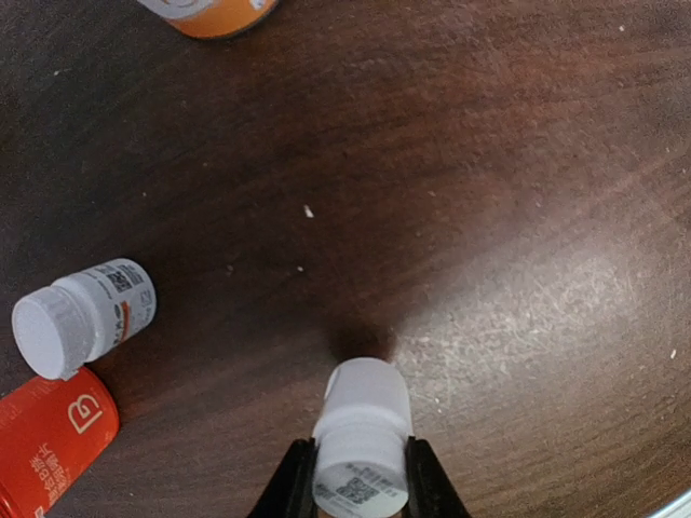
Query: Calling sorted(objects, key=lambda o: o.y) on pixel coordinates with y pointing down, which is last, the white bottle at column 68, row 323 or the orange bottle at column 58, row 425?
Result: the orange bottle
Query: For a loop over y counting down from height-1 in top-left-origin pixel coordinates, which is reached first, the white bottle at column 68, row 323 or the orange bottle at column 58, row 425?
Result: the orange bottle
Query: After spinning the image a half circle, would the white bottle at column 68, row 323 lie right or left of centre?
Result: right
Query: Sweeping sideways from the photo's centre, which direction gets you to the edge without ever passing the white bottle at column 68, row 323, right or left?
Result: right
